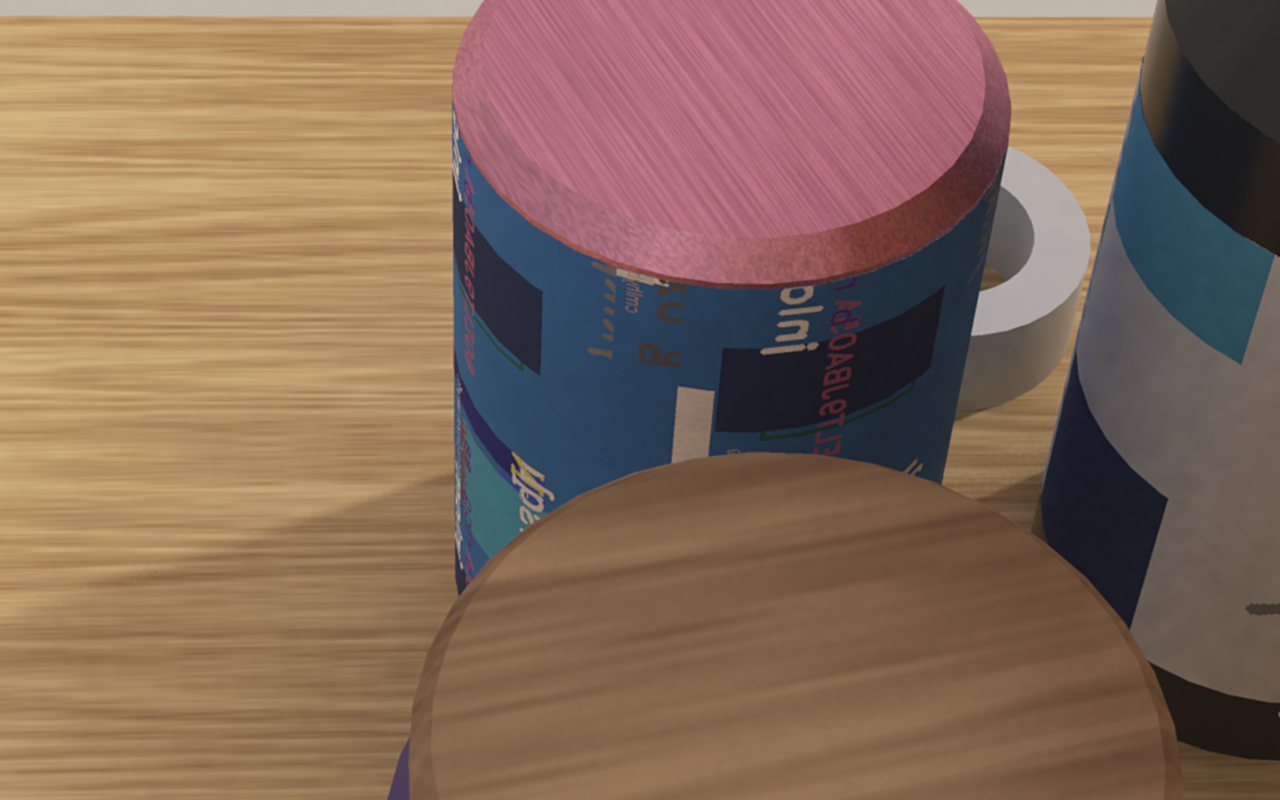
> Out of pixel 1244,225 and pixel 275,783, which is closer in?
pixel 1244,225
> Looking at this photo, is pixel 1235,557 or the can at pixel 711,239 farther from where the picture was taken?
pixel 1235,557
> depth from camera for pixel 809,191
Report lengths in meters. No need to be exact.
0.34m
